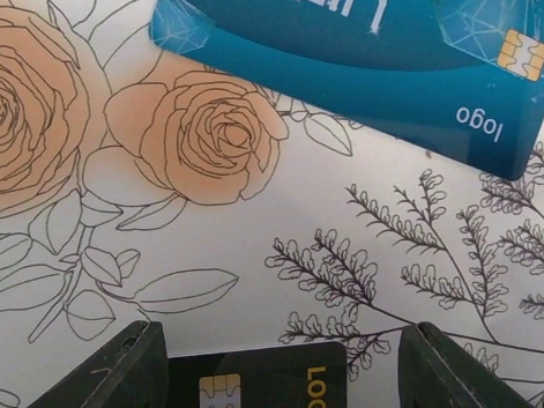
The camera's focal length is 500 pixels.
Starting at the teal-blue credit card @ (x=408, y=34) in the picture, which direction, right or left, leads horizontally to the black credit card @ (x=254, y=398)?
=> left
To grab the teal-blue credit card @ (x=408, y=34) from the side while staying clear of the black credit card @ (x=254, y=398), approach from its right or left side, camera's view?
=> right
